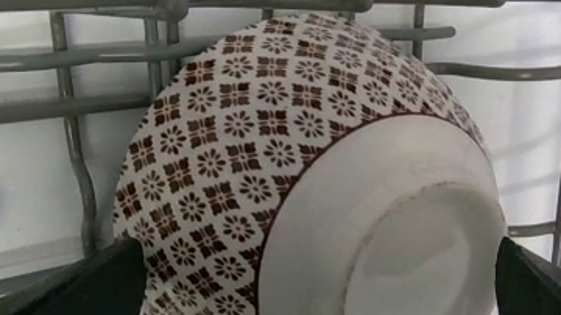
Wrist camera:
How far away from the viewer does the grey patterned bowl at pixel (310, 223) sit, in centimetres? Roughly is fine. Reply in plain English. Looking through the camera, the grey patterned bowl is about 13 cm away.
